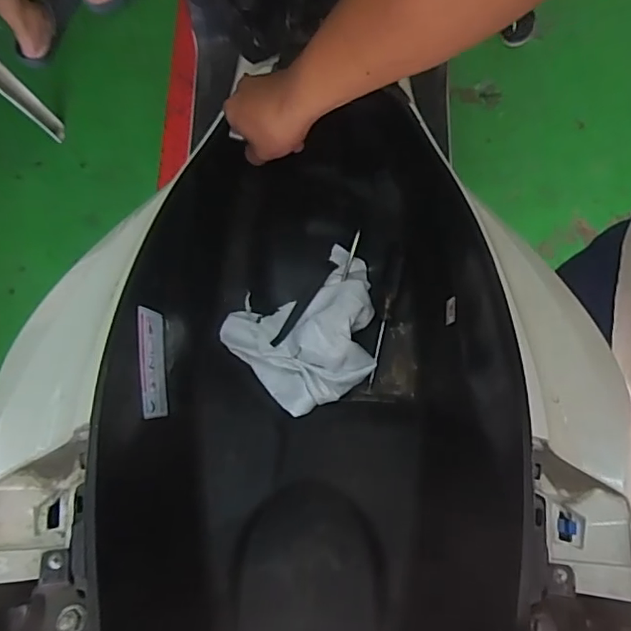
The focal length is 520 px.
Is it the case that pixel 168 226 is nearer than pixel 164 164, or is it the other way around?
pixel 168 226

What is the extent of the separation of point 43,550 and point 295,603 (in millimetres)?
220

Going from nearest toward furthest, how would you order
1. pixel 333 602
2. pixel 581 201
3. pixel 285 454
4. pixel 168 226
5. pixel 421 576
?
pixel 333 602 → pixel 421 576 → pixel 285 454 → pixel 168 226 → pixel 581 201

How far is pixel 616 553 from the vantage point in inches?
12.38

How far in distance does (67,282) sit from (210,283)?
0.722ft

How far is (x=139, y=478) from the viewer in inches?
19.91

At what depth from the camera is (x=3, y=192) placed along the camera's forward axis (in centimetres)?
137.6

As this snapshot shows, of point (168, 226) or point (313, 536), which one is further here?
point (168, 226)

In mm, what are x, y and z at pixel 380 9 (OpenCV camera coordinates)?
(43, -200, 339)

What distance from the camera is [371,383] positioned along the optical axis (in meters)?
0.626

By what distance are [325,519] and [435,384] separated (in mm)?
214

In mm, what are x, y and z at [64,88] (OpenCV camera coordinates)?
(-680, -614, 1402)

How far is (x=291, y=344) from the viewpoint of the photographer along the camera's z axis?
59.4 cm

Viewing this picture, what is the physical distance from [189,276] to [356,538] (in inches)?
14.07

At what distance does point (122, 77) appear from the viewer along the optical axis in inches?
57.41

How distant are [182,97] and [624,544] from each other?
48.90 inches

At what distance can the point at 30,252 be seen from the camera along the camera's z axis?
128.0cm

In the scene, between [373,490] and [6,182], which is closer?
[373,490]

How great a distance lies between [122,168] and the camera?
1.422 metres

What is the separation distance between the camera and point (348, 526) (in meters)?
0.496

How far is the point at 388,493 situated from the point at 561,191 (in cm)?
112.1

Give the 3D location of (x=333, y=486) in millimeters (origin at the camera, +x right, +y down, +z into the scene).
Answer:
(19, 176, 533)

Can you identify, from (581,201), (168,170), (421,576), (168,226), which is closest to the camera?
(421,576)
